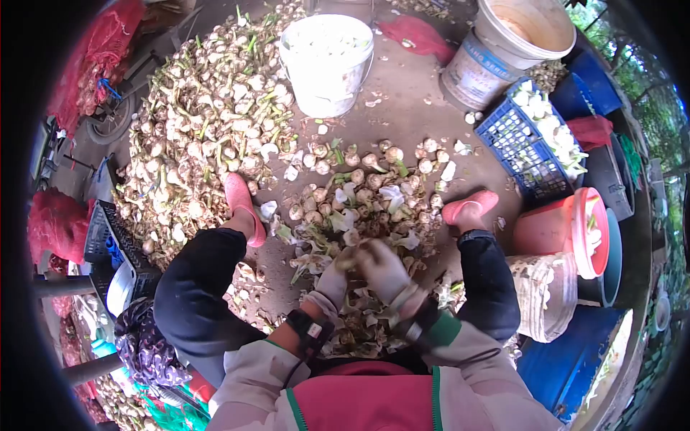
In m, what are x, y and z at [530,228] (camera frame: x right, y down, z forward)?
(0.625, 0.024, 0.670)

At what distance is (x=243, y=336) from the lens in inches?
11.04

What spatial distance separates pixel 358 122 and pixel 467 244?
0.546 metres

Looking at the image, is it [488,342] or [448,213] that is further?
[448,213]

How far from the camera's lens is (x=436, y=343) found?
1.033 ft

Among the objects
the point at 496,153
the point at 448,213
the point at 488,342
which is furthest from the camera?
the point at 496,153

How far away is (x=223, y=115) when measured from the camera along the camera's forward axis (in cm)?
56.5

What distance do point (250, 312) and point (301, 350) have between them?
39.4 cm

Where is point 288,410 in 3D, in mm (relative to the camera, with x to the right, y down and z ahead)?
(-83, 201, 160)

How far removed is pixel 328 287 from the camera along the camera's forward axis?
0.373 m

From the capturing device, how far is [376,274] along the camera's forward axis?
388mm

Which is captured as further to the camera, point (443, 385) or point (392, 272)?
point (392, 272)

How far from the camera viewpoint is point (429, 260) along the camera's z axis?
686mm

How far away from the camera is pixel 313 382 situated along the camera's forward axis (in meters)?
0.219

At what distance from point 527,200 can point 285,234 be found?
0.978 meters

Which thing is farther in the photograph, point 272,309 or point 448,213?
point 448,213

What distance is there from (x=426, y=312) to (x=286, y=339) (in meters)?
0.242

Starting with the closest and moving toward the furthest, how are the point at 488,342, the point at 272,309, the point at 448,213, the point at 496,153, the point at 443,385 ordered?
1. the point at 443,385
2. the point at 488,342
3. the point at 272,309
4. the point at 448,213
5. the point at 496,153

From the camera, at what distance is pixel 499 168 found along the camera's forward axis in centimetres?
79.9

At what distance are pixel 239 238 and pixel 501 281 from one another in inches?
24.44

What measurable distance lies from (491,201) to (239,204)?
0.807 m

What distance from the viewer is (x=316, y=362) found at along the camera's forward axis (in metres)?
0.336

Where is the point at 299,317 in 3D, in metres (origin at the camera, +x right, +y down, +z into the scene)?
(-0.113, 0.162, 0.341)
